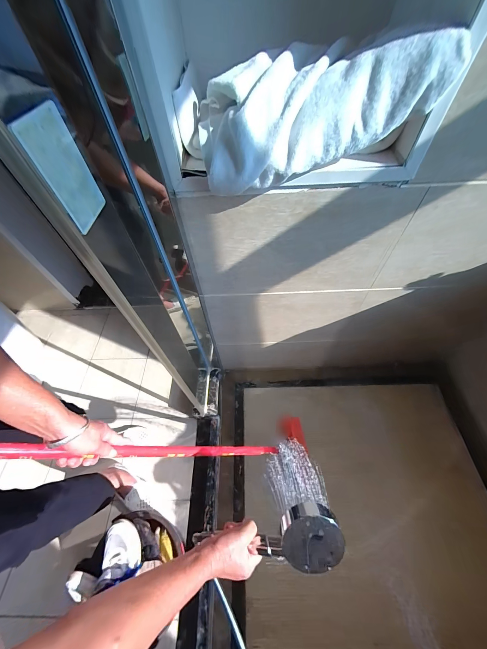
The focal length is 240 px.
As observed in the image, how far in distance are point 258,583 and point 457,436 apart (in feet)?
2.893

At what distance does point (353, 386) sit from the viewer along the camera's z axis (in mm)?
1100

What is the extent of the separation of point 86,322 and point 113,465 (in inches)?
33.50

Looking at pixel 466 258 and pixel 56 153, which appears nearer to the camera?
pixel 56 153

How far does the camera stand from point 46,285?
52.70 inches

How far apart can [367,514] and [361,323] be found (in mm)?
660

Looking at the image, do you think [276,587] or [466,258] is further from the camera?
[276,587]

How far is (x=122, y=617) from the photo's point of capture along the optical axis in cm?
26.4

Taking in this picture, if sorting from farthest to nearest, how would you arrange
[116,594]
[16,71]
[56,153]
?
[16,71]
[116,594]
[56,153]

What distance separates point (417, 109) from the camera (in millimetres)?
343

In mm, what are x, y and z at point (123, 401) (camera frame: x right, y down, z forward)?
(-562, 360, 1121)

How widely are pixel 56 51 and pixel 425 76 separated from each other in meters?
0.653

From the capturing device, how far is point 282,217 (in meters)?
0.512

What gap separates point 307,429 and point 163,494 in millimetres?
619

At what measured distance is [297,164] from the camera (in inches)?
15.20

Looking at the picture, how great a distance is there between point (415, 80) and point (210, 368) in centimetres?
99.1

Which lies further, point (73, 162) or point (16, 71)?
point (16, 71)

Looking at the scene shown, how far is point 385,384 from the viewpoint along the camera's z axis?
1.117 m

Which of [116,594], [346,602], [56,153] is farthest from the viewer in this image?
[346,602]

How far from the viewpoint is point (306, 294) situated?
28.25 inches

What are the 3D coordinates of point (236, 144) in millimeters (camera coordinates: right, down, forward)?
(-11, -277, 367)

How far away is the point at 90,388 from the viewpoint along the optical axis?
1.171m

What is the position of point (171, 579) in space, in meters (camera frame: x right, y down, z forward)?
(-0.096, 0.338, 0.316)
